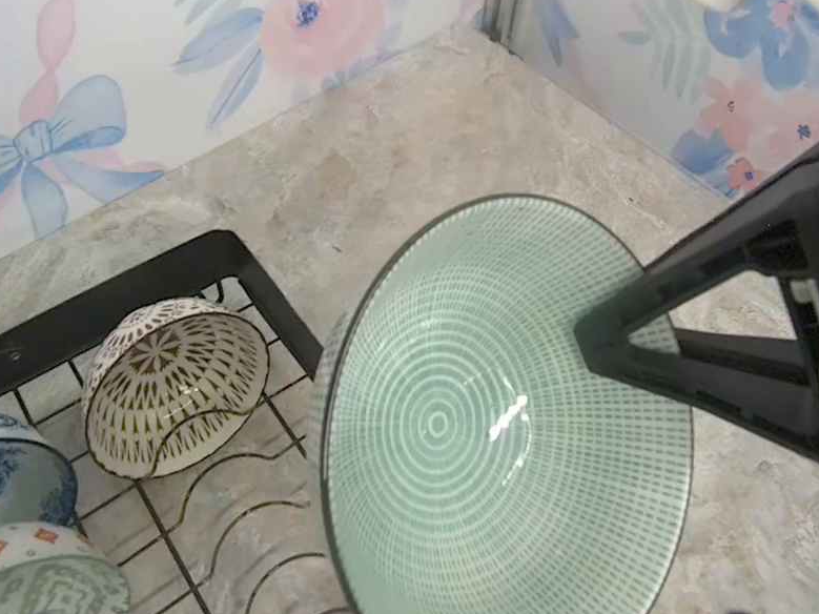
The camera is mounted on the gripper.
Input: How far away from the viewer does the white-brown lattice bowl sit?
Output: Approximately 0.462 m
Input: How wide is the white-brown lattice bowl where the fingers would close on it?
Output: Approximately 0.104 m
